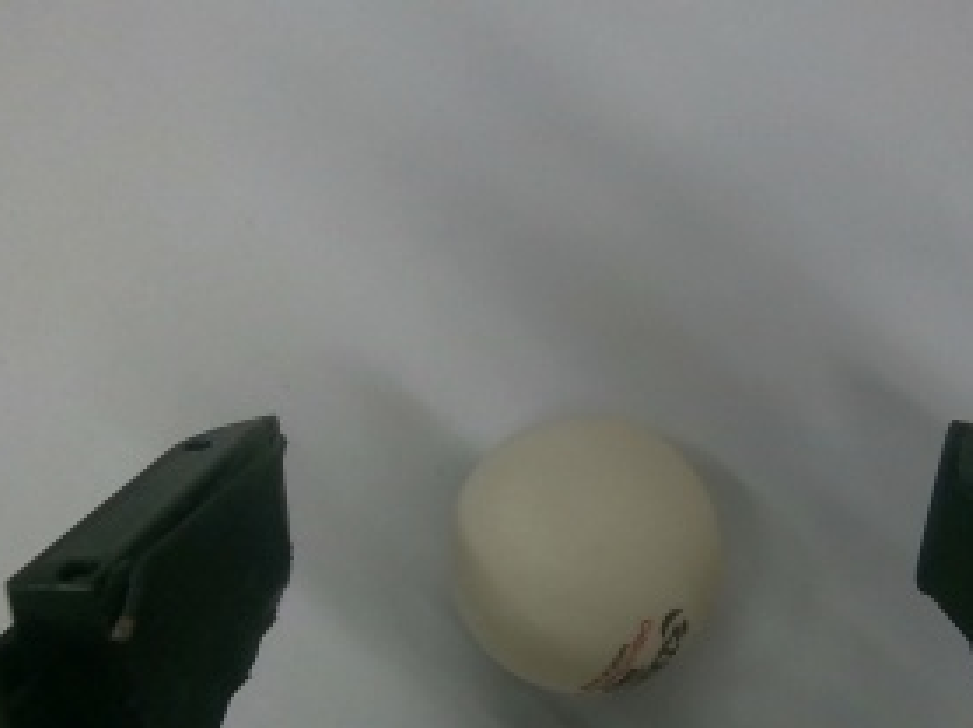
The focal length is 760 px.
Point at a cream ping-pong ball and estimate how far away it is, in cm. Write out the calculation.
Pixel: (586, 523)
Edges: (588, 421), (588, 691)
Size in pixels = 691 − 421 = 270 px
True size ≈ 3.7 cm
Distance from the camera = focal length × true size / size in pixels = 760 × 3.7 / 270 = 10.4 cm
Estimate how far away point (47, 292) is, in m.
0.142
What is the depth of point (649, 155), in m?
0.147
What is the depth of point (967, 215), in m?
0.145
